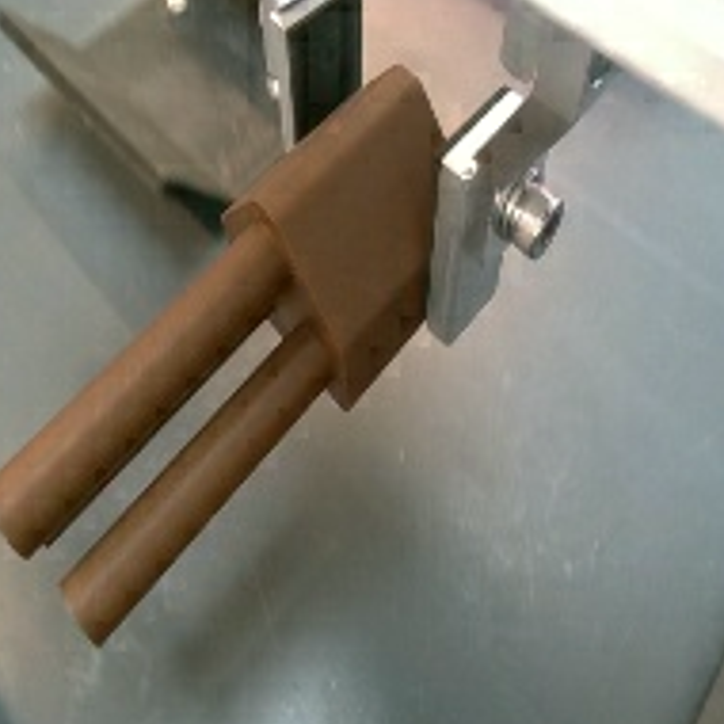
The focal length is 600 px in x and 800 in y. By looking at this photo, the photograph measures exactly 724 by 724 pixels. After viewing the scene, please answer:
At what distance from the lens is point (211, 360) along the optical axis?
4.34 inches

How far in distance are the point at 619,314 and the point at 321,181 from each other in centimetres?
15.2

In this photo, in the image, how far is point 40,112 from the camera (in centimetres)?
28.0

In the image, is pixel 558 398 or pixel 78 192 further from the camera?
pixel 78 192

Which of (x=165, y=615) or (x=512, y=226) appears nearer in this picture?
(x=512, y=226)

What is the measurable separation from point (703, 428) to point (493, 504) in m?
0.077

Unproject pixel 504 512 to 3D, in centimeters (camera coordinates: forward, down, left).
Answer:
(19.4, 3.7, -4.6)

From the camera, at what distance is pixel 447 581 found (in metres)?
0.186

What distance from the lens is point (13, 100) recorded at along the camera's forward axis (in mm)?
283

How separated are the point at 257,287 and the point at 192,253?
0.141m

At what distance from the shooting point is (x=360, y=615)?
182 mm

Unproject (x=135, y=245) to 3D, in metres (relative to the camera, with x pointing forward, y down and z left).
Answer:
(0.244, -0.036, 0.094)

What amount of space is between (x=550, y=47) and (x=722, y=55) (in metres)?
0.041

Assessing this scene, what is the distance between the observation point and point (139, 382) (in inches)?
4.09

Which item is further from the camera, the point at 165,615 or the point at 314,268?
the point at 165,615

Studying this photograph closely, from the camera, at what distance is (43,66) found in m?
0.237

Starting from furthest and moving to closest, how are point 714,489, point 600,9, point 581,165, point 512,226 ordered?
1. point 581,165
2. point 714,489
3. point 512,226
4. point 600,9

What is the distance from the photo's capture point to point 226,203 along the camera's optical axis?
0.238 m

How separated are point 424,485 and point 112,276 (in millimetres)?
140

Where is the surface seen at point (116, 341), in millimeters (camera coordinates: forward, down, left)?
(226, -6, 94)

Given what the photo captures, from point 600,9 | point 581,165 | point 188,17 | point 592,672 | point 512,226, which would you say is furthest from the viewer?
point 188,17

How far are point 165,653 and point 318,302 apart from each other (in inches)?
4.39

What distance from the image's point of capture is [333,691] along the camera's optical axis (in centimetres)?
17.4
